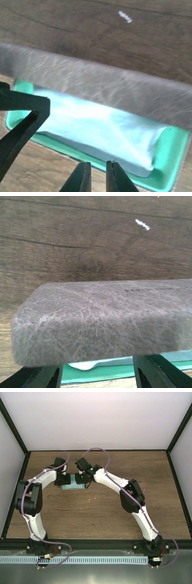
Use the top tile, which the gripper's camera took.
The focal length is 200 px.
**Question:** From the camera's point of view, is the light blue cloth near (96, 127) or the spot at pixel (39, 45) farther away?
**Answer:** the spot at pixel (39, 45)

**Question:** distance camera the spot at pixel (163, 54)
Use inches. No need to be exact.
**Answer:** 6 inches

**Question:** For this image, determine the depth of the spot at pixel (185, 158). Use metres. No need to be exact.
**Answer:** 0.15 metres

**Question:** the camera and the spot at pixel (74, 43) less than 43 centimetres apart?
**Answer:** yes

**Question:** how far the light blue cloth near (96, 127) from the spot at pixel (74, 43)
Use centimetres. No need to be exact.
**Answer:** 8 centimetres

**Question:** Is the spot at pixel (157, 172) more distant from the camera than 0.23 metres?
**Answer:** no

